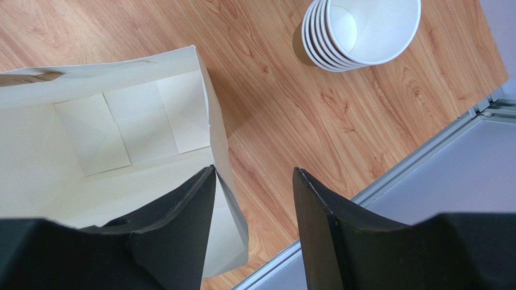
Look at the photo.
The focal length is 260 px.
> Would the gripper still be short of the empty bag at (109,139) after advancing 0.1 m in the direction it points?
Yes.
> How far is the empty bag at (109,139) laterally from where the fingertips are, in m? Digits only. Positive means right.
-0.201
